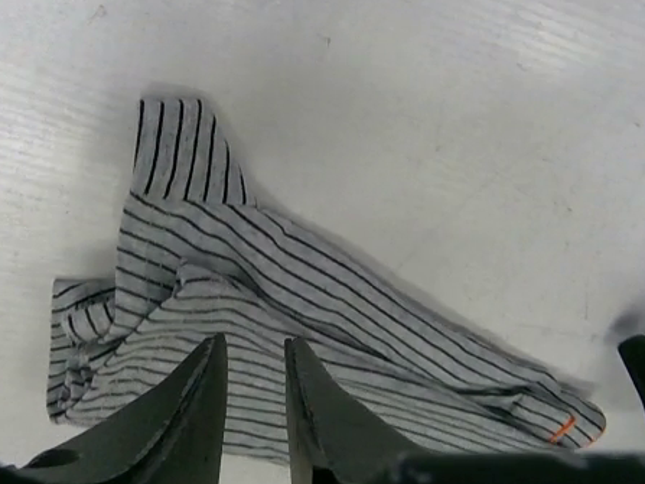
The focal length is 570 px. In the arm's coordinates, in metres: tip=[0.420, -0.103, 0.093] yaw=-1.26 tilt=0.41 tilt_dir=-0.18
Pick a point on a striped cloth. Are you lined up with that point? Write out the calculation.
Striped cloth: at (211, 263)
Going straight down, the gripper lands at: (227, 227)
Error right in the picture ≈ -0.007 m
Error up in the picture ≈ -0.015 m
Picture right, in the arm's axes = (cos(yaw), sin(yaw)) = (cos(-1.26), sin(-1.26)) = (0.306, -0.952)
Picture up, in the arm's axes = (-sin(yaw), cos(yaw)) = (0.952, 0.306)
Move = error right × picture right + error up × picture up = -0.007 × (0.306, -0.952) + (-0.015) × (0.952, 0.306) = (-0.016, 0.002) m
Target = tip + move = (0.420, -0.103) + (-0.016, 0.002) = (0.404, -0.101) m
Length of the move = √((-0.016)² + 0.002²) = 0.016 m
Lined up (within 0.02 m)? 0.016 < 0.02, so yes
